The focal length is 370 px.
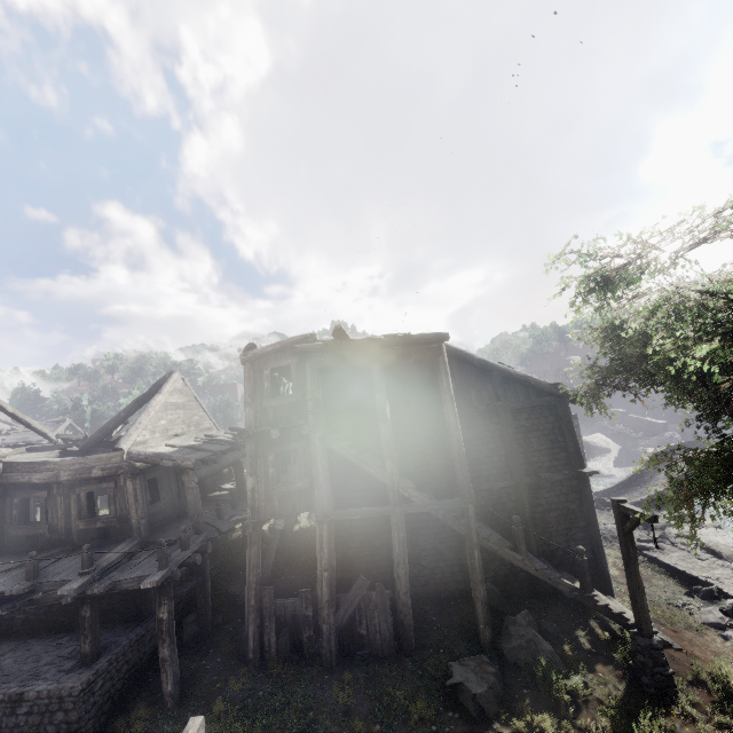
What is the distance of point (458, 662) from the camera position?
10297mm

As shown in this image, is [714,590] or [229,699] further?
[714,590]

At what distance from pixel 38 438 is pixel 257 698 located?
4011cm

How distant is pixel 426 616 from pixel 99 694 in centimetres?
949

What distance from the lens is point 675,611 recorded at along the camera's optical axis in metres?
12.9

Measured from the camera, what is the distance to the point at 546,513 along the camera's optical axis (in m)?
13.9

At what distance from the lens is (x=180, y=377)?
17.4 metres

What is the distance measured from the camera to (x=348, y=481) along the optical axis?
13.9 metres

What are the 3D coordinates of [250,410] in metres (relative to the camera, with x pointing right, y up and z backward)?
(-3.88, -1.47, -12.23)

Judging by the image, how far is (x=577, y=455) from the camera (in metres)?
14.1

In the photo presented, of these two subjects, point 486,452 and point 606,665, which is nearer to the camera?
point 606,665

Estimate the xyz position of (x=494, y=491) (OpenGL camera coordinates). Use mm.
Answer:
(4870, -4783, -13977)

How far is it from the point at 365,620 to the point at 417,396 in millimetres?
7626

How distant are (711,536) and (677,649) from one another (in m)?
12.9

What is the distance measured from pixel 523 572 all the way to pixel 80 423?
52.2 metres

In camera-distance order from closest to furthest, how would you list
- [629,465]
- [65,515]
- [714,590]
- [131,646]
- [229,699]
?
[229,699], [131,646], [65,515], [714,590], [629,465]

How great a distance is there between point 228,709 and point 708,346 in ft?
46.0

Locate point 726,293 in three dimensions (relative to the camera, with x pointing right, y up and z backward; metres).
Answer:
(5.53, 1.12, -5.62)

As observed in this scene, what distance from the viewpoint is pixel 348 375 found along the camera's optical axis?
14.6 metres

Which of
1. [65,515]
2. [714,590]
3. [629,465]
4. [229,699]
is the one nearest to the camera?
[229,699]

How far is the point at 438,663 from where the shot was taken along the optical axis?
10648mm

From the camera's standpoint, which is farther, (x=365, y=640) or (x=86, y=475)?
(x=86, y=475)

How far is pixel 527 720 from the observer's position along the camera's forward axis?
29.1 feet
